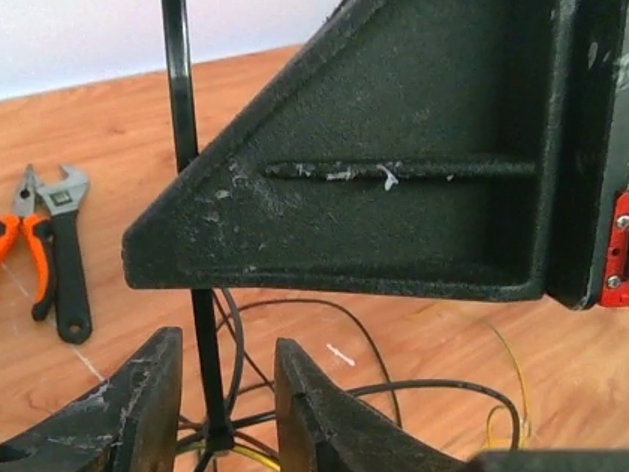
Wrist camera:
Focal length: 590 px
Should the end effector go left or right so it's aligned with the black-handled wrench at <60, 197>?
Left

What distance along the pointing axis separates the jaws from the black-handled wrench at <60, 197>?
0.287 m

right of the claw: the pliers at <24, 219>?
No

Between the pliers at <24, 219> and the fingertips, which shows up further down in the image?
The fingertips

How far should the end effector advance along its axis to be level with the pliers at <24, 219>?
0.244 m

